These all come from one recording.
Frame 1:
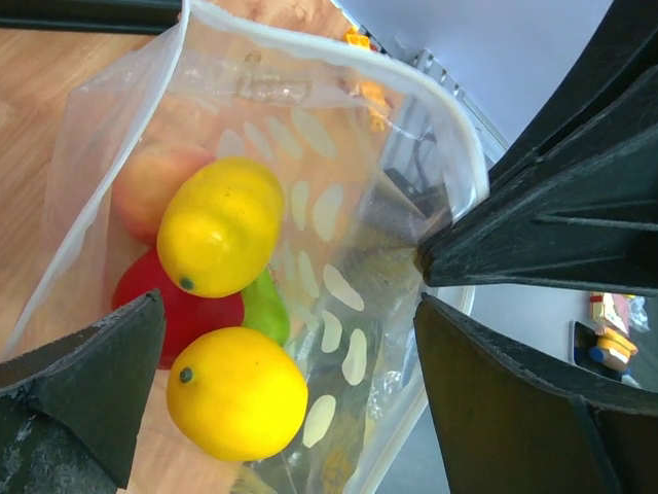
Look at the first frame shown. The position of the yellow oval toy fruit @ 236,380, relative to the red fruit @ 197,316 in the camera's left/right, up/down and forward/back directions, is 25 millimetres to the right, 25 millimetres down and 30 millimetres back.
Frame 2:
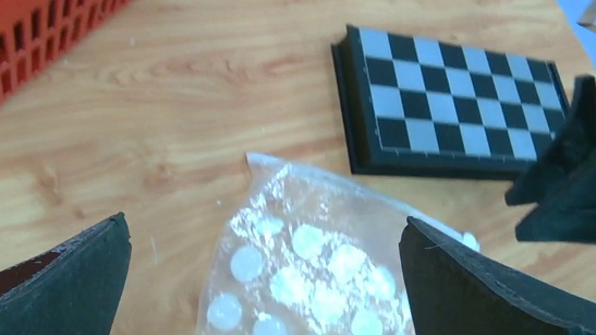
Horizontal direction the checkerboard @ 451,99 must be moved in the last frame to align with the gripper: left.
